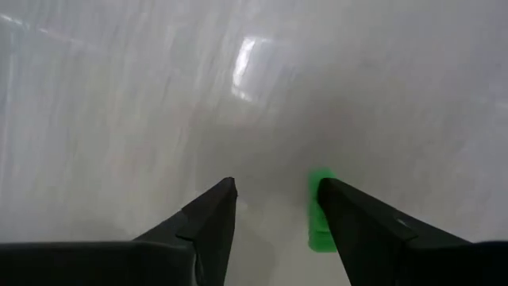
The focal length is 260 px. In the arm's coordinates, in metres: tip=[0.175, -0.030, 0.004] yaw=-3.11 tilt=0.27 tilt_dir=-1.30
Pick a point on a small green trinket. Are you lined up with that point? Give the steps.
Small green trinket: pixel (321, 214)
Where the gripper would land: (279, 189)
Gap right in the picture ≈ 0.017 m
Gap up in the picture ≈ -0.009 m
Picture right, in the arm's axes = (cos(yaw), sin(yaw)) = (cos(-3.11), sin(-3.11)) = (-1.000, -0.032)
Picture up, in the arm's axes = (-sin(yaw), cos(yaw)) = (0.032, -1.000)
Move = gap right × picture right + gap up × picture up = 0.017 × (-1.000, -0.032) + (-0.009) × (0.032, -1.000) = (-0.017, 0.008) m
Target = tip + move = (0.175, -0.030) + (-0.017, 0.008) = (0.158, -0.022) m
Distance to move = √((-0.017)² + 0.008²) = 0.019 m
Lined up (within 0.02 m)? 0.019 < 0.02, so yes
